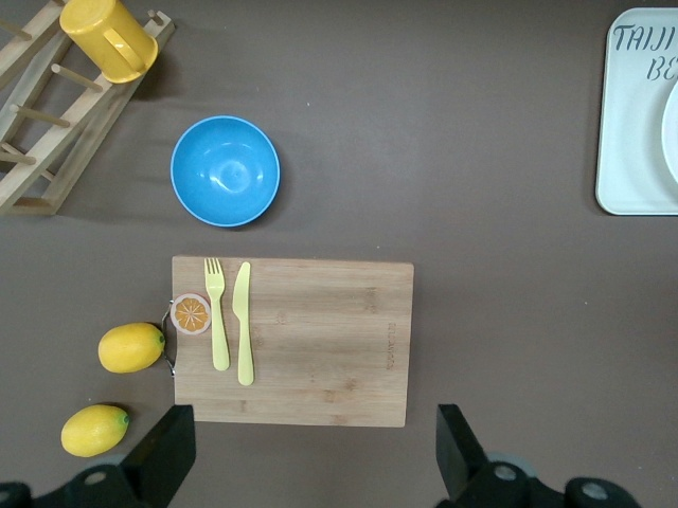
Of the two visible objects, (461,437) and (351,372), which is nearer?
(461,437)

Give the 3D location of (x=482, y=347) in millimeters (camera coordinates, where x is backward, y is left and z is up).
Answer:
(-584, -200, -127)

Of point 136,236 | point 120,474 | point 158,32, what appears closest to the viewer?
point 120,474

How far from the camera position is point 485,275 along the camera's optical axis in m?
0.57

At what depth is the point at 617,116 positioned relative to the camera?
0.55 meters

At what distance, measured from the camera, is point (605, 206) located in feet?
1.82

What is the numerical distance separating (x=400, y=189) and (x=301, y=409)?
33.7 centimetres

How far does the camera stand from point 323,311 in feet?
1.86

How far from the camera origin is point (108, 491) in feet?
0.32

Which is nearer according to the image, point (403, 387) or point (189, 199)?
point (189, 199)

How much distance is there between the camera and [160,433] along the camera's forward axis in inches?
4.98

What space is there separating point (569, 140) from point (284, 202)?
396mm

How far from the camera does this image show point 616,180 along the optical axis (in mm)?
554

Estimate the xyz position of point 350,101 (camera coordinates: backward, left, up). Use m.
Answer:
(-0.546, -0.010, 0.210)

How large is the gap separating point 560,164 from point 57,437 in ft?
2.68

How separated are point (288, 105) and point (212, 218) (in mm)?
181

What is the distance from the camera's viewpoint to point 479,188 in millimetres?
559

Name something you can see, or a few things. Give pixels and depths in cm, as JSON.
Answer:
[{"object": "cutting board", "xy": [317, 349], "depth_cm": 57.2}]
